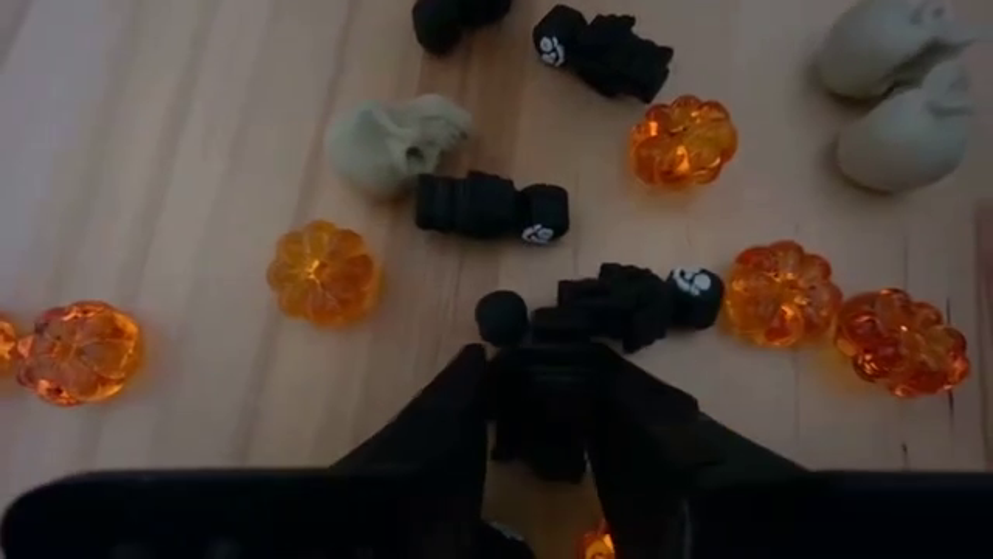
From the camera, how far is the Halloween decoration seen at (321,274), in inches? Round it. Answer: I'd estimate 4 in.
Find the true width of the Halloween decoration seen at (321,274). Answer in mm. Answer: 22 mm wide.
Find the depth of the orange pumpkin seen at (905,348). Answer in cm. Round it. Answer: It's roughly 10 cm from the lens.
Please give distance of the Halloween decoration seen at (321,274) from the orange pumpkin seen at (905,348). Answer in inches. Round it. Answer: Best guess: 5 in.
